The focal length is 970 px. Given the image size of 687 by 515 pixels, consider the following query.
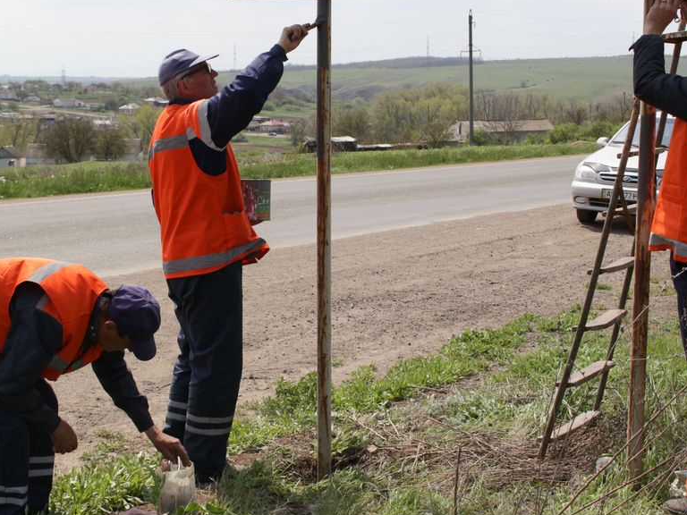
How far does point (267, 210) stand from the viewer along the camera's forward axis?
15.3 feet

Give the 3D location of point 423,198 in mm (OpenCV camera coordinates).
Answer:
(1530, -1138, 18503)

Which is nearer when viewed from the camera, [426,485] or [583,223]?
[426,485]

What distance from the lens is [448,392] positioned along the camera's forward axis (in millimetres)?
5693

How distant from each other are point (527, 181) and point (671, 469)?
63.3 feet

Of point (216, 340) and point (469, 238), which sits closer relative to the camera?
point (216, 340)

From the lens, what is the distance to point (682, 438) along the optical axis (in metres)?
4.45

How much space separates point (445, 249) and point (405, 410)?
21.2ft

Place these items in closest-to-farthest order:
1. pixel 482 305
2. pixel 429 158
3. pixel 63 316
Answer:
pixel 63 316
pixel 482 305
pixel 429 158

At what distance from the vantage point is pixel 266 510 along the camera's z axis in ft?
13.4

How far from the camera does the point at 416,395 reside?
565 centimetres

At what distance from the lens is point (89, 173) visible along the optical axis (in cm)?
2197

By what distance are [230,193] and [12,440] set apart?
1412 mm

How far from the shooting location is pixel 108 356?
13.0 ft

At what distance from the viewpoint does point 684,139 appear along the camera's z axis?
3.81 meters

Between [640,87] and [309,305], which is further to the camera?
[309,305]

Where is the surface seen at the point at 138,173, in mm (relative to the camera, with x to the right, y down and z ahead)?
(-4676, -1910, 22170)

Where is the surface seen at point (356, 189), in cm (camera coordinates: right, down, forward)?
(27, -140, 2008)

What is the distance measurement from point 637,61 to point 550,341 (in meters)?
3.34

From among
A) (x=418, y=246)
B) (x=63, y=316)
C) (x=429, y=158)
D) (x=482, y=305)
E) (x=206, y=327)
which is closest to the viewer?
(x=63, y=316)

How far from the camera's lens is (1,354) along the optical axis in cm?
376

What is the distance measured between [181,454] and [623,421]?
217cm

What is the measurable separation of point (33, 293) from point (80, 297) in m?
0.17
